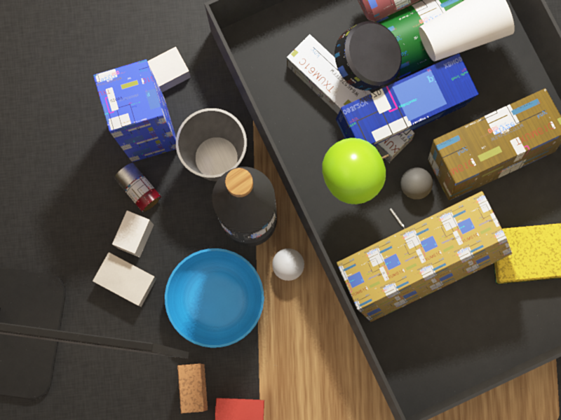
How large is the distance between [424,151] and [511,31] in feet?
0.671

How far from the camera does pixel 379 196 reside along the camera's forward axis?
1.561 m

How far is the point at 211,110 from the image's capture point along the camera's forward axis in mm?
1477

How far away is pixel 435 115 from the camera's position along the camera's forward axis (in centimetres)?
150.4

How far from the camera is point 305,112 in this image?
5.182 feet

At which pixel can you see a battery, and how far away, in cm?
(137,187), 153.7 cm

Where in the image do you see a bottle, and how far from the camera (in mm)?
(245, 206), 1329 mm

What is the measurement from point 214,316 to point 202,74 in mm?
338

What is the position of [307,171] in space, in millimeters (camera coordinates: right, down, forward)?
(37, -52, 1567)

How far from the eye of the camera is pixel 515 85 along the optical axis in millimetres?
1582

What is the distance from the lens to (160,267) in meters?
1.554

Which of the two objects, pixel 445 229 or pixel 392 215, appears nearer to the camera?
pixel 445 229

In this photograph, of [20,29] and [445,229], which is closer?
[445,229]

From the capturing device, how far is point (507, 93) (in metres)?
1.580

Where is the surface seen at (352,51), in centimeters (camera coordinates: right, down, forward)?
(9.1, -20.1, 144.6)

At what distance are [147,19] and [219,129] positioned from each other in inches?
7.89

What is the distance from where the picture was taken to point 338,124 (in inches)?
61.77

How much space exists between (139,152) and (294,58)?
245 mm
